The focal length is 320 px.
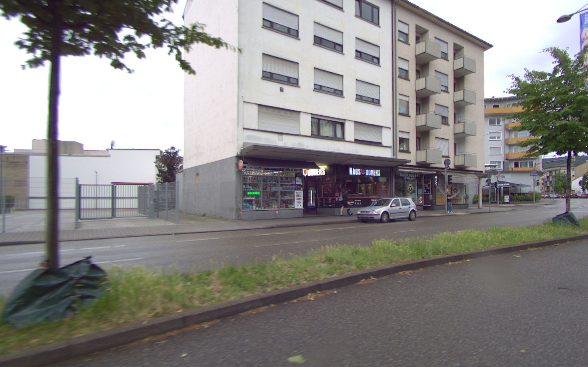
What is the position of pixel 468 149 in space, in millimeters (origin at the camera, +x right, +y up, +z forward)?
(17143, 3228, 31562)

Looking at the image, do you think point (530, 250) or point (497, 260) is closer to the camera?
point (497, 260)

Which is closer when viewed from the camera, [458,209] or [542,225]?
[542,225]

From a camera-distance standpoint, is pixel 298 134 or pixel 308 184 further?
pixel 308 184

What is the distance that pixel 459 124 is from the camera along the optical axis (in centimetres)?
2935

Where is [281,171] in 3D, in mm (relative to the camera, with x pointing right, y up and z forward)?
(-843, 819, 22577)

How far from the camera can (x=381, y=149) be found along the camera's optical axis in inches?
967

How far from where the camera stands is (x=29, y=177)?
53463mm

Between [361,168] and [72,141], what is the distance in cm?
6699

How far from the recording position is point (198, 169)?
23.5 metres

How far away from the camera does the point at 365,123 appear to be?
2381cm

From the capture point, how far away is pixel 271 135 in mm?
19149

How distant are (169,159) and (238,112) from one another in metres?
25.8

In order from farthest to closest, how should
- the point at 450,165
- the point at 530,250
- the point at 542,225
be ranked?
1. the point at 450,165
2. the point at 542,225
3. the point at 530,250

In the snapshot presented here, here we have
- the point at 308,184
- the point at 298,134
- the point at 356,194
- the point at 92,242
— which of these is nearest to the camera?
the point at 92,242

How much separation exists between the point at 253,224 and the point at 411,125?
55.9ft

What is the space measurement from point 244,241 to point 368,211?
33.8 feet

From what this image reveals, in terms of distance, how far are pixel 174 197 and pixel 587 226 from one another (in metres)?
17.3

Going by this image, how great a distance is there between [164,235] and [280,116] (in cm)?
1037

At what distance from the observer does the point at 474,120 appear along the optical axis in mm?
32320

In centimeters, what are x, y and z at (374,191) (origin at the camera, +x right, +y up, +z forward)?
(654, -65, 2619)

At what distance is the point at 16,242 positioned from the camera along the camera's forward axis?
35.8ft

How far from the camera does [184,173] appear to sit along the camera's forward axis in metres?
26.3
